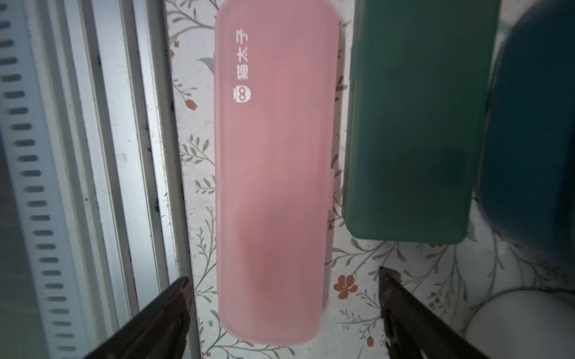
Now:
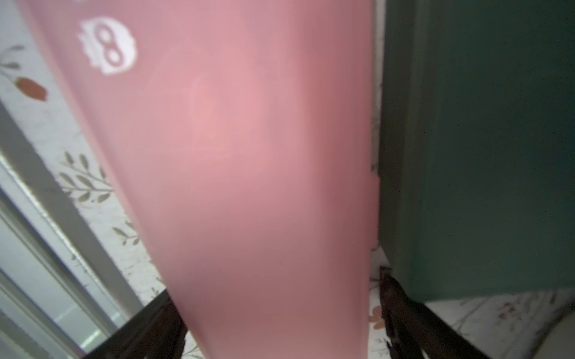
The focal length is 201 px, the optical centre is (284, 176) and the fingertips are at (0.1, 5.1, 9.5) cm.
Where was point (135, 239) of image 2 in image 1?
[204, 190]
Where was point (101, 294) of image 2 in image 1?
[168, 224]
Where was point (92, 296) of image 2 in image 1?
[162, 224]
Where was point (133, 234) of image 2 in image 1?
[205, 186]
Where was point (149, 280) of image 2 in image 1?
[200, 221]
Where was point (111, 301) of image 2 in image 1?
[171, 231]
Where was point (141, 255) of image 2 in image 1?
[203, 202]
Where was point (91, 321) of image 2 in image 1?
[151, 246]
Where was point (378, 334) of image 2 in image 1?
[343, 304]
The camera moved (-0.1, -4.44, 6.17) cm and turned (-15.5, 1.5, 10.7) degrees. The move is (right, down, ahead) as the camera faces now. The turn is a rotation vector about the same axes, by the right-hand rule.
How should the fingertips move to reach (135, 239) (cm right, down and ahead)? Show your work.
Same point in image 1: (204, 190)
Lens distortion: small
Corrected for the turn = (204, 190) rotated by (15.5, -1.5, -10.7) degrees = (196, 151)
Shift in y = 151 - 239 = -88 px
Pixels from centre = 151 - 176 = -25 px
Depth = (focal length * move down - pixels from centre * move ahead) / shift = (201 * (-4.44) - (-25) * 6.17) / (-88) = (-892.44 - (-154.25)) / (-88) = -738.19 / (-88) = 8.4 cm
Right of the camera ~ -6.3 cm
Down from the camera ~ 2.5 cm
Offset = (right, down, depth) - fingertips = (-6.3, 2.5, 8.4) - (0.1, 5.1, 9.5) = (-6.4, -2.6, -1.1) cm
Would closing now pinch that exact spot? no
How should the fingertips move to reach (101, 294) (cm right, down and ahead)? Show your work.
Same point in image 1: (168, 224)
Lens distortion: small
Corrected for the turn = (168, 224) rotated by (15.5, -1.5, -10.7) degrees = (172, 190)
Shift in y = 190 - 294 = -104 px
Pixels from centre = 190 - 176 = 14 px
Depth = (focal length * move down - pixels from centre * move ahead) / shift = (201 * (-4.44) - 14 * 6.17) / (-104) = (-892.44 - 86.38) / (-104) = -978.82 / (-104) = 9.4 cm
Right of the camera ~ -8.6 cm
Down from the camera ~ 5.2 cm
Offset = (right, down, depth) - fingertips = (-8.6, 5.2, 9.4) - (0.1, 5.1, 9.5) = (-8.7, 0.1, -0.1) cm
Would closing now pinch that exact spot? no
